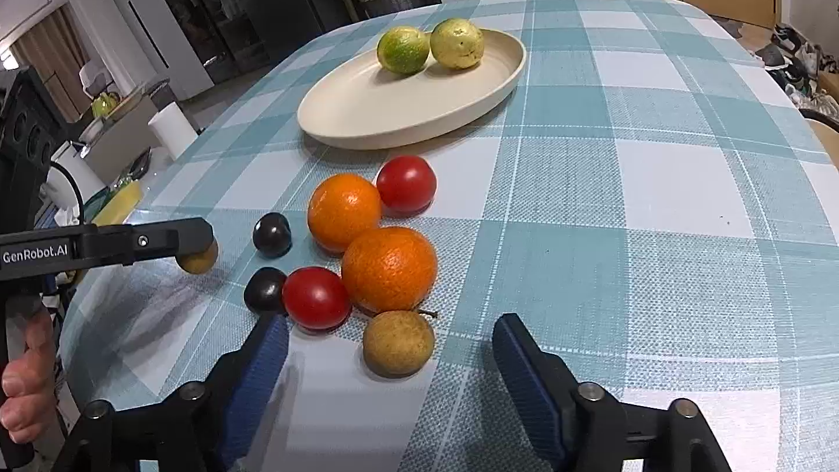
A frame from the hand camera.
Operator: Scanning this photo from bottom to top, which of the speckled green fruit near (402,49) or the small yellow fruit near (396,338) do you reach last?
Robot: the speckled green fruit
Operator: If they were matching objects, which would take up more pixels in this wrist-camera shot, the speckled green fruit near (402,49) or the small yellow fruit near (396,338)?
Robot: the small yellow fruit
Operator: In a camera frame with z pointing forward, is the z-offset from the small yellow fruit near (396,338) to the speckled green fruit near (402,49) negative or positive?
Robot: positive
